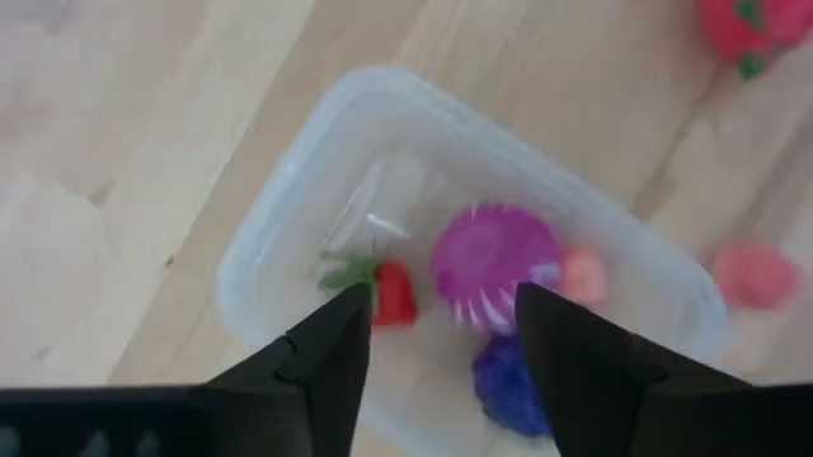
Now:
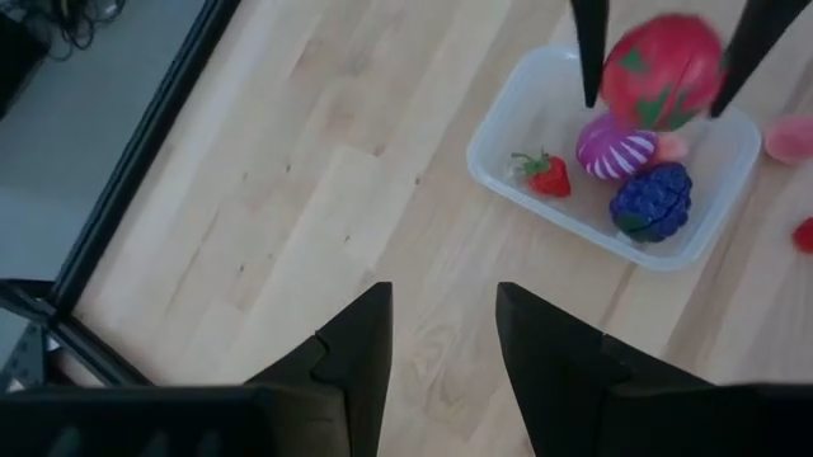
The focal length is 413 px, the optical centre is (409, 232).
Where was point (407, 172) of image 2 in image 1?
[151, 243]
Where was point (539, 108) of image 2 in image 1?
[383, 157]
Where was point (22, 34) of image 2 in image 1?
out of view
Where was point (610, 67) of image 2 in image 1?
moved
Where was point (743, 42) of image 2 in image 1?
moved
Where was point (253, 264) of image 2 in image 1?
out of view
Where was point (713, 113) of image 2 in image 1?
moved
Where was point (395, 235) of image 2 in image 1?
[130, 354]
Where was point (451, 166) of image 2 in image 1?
[228, 244]
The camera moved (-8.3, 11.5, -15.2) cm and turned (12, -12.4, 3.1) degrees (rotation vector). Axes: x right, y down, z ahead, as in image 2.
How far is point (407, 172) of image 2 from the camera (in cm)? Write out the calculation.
Same point in image 1: (151, 243)
Lens distortion: small
With the camera's turn undone = (151, 243) rotated by (-12, 12.4, -3.1) degrees = (260, 337)
Shift in y = 337 - 172 = 165 px
Pixels from centre = 337 - 232 = 105 px
Depth = (focal length * move down - pixels from centre * move ahead) / shift = (413 * 11.5 - 105 * (-15.2)) / 165 = (4749.5 - (-1596)) / 165 = 6345.5 / 165 = 38.5 cm
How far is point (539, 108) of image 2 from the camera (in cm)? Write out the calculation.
Same point in image 1: (383, 157)
Lens distortion: small
With the camera's turn undone = (383, 157) rotated by (-12, 12.4, -3.1) degrees = (471, 243)
Shift in y = 243 - 108 = 135 px
Pixels from centre = 243 - 232 = 11 px
Depth = (focal length * move down - pixels from centre * move ahead) / shift = (413 * 11.5 - 11 * (-15.2)) / 135 = (4749.5 - (-167.2)) / 135 = 4916.7 / 135 = 36.4 cm
